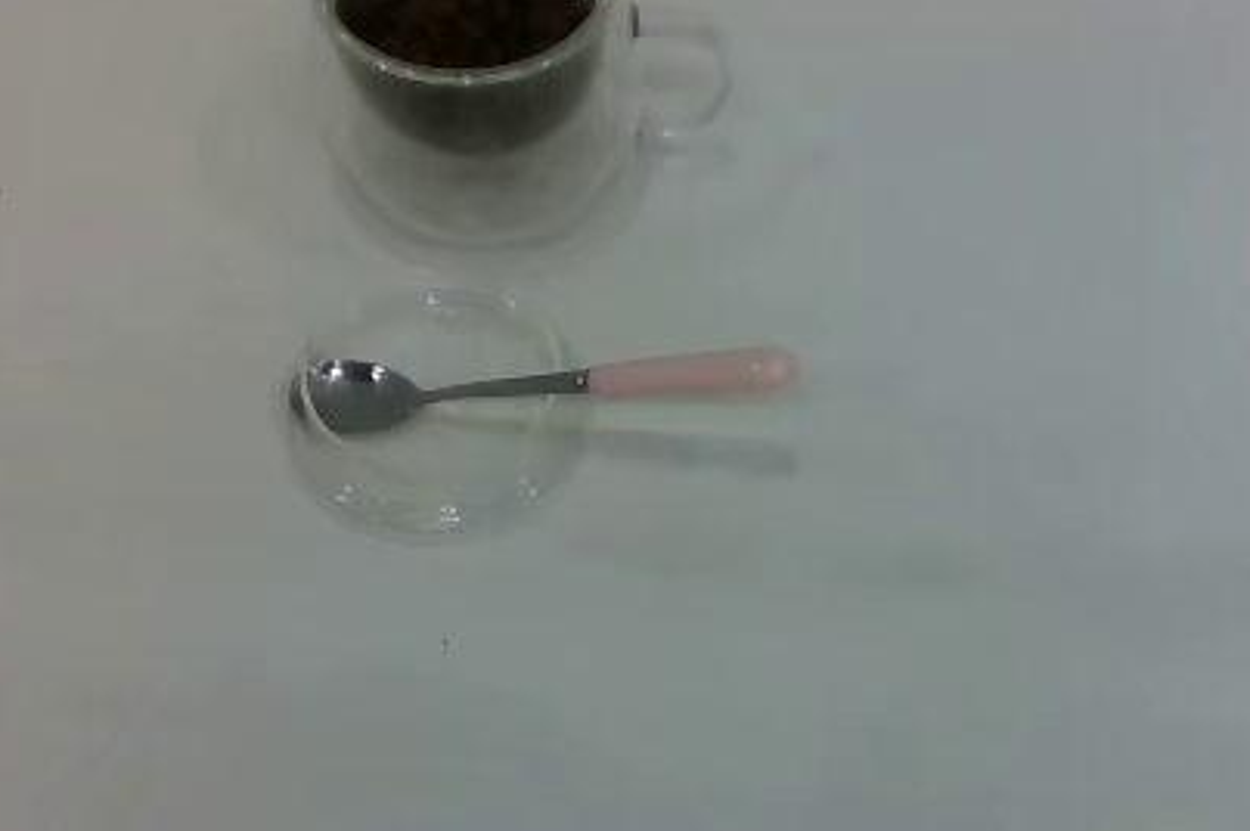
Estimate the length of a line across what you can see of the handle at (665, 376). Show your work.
Physical span ≈ 6.0 cm
Edge pixels: (590, 381), (794, 368)
Span in the image = √((794 - 590)² + (381 - 368)²) = 204 px
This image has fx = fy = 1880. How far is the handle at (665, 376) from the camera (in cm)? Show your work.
Depth = focal length × physical span / span in the image = 1880 × 6.0 / 204 = 55.3 cm
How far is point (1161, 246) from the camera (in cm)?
58.8
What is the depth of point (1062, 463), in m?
0.548
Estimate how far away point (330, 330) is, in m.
0.559
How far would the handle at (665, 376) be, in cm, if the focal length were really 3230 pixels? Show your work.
Depth = focal length × physical span / span in the image = 3230 × 6.0 / 204 = 95.0 cm
